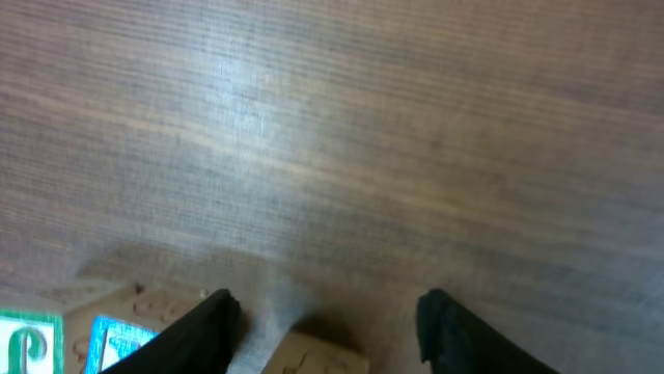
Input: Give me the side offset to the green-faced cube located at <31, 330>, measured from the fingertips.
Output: 8.8 cm to the left
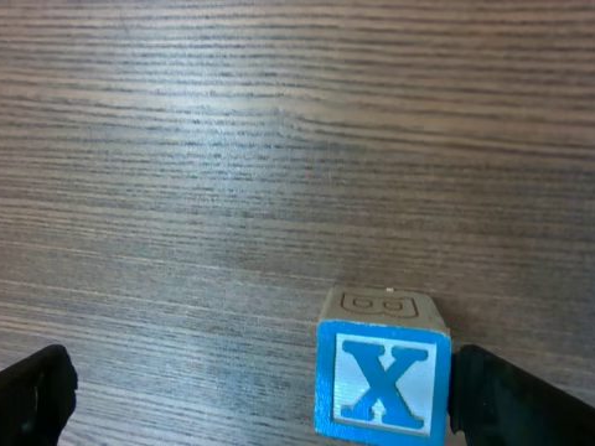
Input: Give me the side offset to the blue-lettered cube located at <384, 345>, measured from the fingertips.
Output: 2.8 cm to the right
